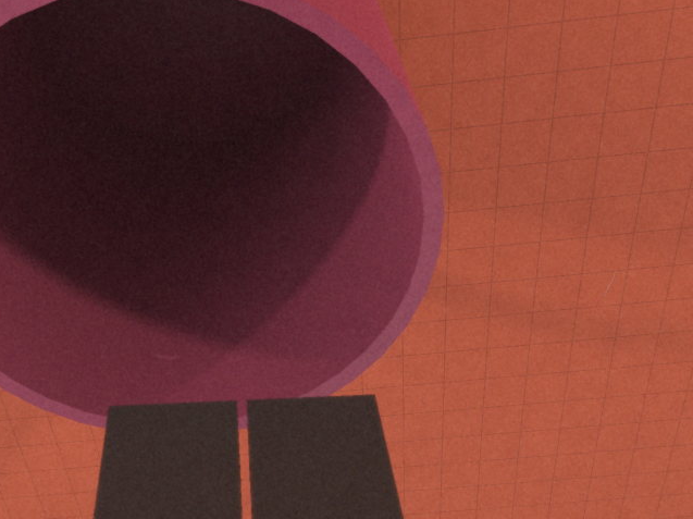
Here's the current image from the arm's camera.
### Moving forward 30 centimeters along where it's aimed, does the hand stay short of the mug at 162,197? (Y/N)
N

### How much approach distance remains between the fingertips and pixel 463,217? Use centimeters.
15.3 centimeters

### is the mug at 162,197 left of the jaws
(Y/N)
Y

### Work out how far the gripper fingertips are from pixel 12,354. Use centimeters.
7.1 centimeters

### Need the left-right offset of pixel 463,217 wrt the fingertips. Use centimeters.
right 7.1 centimeters

